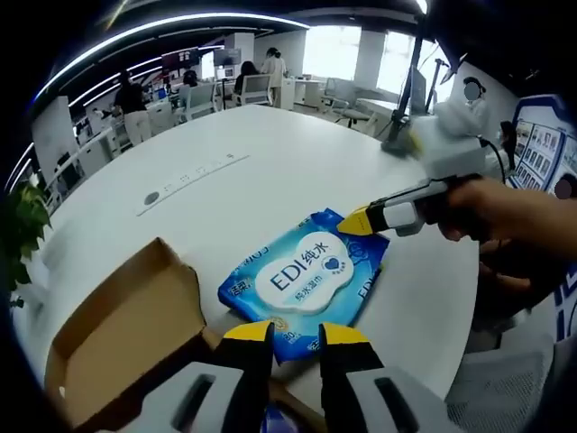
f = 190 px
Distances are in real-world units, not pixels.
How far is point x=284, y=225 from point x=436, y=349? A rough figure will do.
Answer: 282 millimetres
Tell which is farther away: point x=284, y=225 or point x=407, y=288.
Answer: point x=284, y=225
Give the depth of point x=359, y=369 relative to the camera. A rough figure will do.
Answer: 61 millimetres
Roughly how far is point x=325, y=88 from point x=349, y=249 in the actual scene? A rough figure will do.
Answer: 4264 millimetres
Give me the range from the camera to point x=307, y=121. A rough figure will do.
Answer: 655 millimetres
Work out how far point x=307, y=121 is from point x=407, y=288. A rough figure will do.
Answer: 688 millimetres
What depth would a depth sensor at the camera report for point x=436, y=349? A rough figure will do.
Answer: 163 millimetres
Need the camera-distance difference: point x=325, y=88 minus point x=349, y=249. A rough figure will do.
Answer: 2881 millimetres
